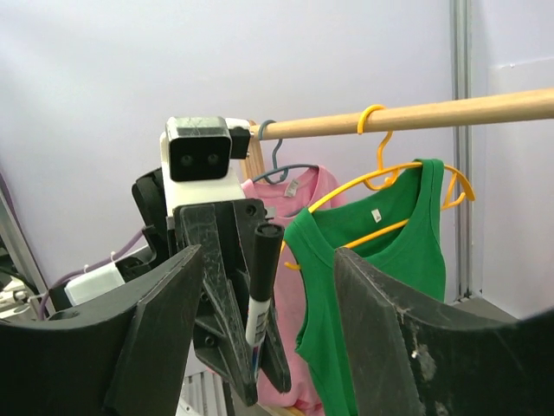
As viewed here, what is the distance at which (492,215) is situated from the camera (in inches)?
33.11

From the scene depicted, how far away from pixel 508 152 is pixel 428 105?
0.519 m

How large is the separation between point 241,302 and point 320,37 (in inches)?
26.31

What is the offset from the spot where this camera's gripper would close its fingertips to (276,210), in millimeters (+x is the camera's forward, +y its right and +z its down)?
(499, 10, -21)

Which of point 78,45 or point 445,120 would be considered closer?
point 445,120

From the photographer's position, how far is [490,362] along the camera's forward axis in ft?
0.158

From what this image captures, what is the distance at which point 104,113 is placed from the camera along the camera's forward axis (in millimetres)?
649

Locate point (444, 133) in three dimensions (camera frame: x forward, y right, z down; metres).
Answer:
(0.845, 0.430, -0.195)

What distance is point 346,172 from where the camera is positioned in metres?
0.814

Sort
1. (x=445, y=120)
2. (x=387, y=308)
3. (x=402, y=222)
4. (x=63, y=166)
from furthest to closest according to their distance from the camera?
(x=63, y=166), (x=402, y=222), (x=445, y=120), (x=387, y=308)

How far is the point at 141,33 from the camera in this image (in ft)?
2.067

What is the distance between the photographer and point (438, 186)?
507 mm

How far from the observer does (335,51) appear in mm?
727

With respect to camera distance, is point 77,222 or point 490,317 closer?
point 77,222

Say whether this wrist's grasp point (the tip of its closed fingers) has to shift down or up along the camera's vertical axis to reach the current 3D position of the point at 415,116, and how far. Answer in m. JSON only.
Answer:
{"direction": "up", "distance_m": 0.127}

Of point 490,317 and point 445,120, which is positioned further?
point 490,317

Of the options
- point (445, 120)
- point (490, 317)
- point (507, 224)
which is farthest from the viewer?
point (490, 317)

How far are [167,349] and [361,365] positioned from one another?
2.32 inches

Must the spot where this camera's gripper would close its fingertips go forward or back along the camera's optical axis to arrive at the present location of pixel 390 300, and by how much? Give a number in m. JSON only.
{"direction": "back", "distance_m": 0.065}

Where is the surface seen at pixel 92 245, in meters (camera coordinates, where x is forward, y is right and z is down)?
(0.708, -0.377, 0.071)

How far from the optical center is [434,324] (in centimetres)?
6.2

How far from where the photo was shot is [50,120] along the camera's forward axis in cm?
63.1

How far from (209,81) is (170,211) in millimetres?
512

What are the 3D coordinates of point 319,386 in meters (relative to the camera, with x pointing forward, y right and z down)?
(0.521, 0.073, 0.269)

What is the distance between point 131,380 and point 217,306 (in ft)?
0.387

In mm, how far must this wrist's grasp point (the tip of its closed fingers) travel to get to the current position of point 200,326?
98

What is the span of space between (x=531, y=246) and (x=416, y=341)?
0.893 m
